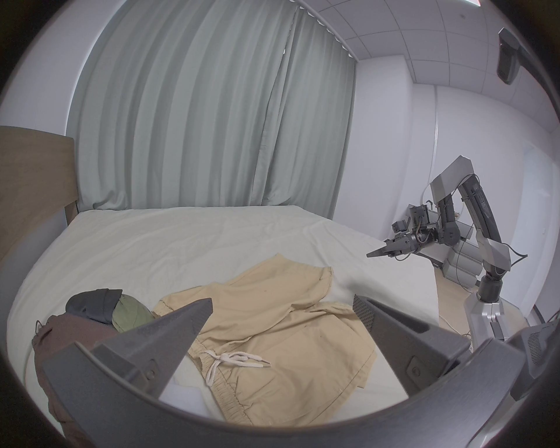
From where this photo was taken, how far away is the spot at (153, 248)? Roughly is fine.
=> 45 centimetres
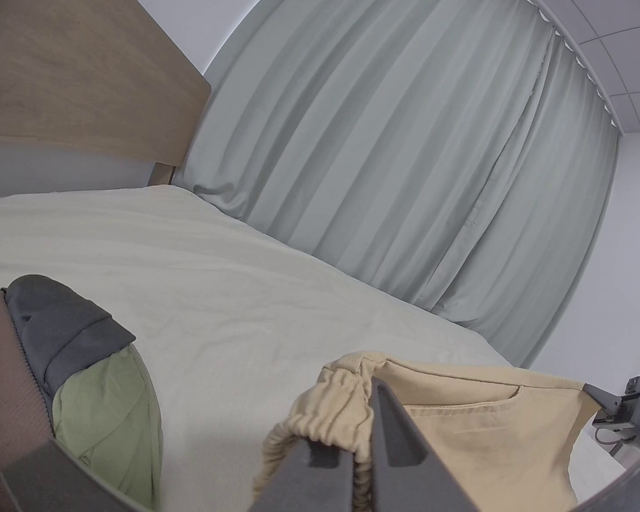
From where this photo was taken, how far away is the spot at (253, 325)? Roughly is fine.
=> 36 centimetres
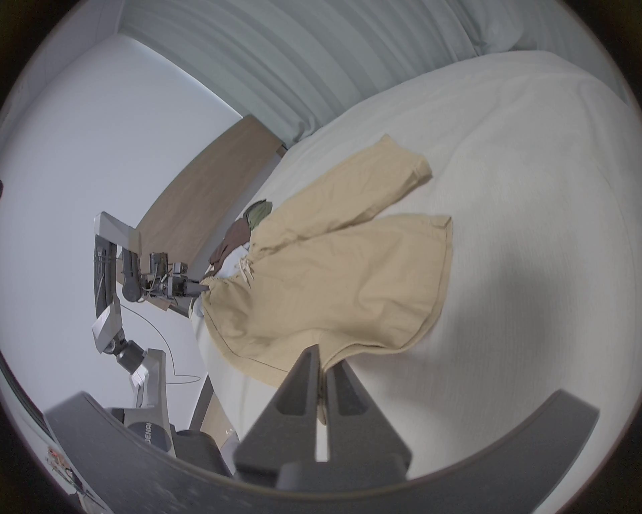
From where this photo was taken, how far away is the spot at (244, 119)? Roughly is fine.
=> 108 centimetres
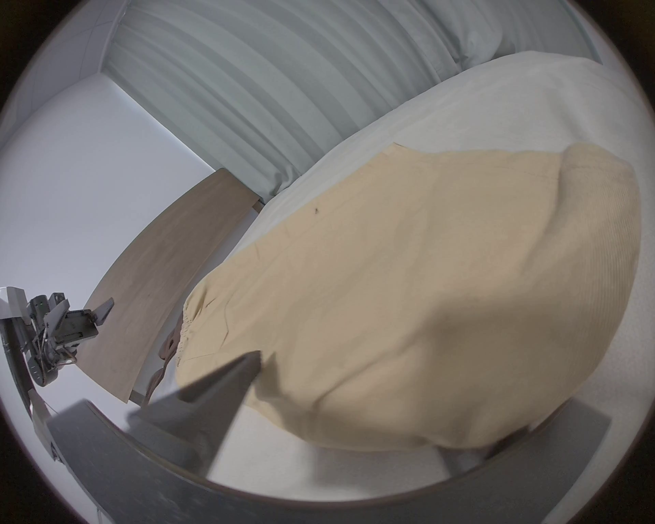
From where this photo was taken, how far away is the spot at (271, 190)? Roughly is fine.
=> 118 centimetres
